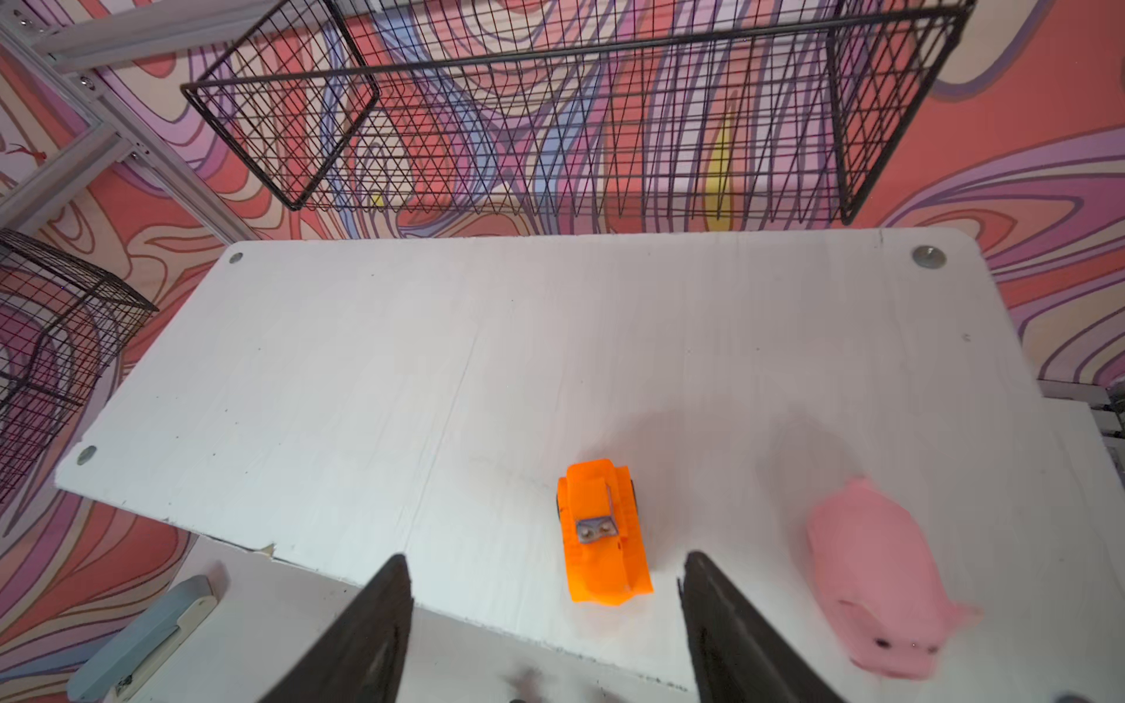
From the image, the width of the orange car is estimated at 1.1 in.
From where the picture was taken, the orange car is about 5.3 in away.
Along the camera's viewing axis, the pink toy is 4.2 in out.
